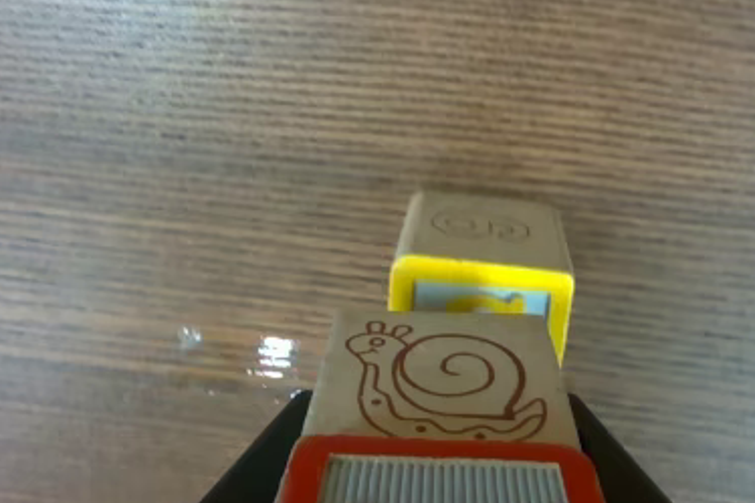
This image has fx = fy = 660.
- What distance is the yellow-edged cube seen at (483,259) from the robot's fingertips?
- about 2.9 cm
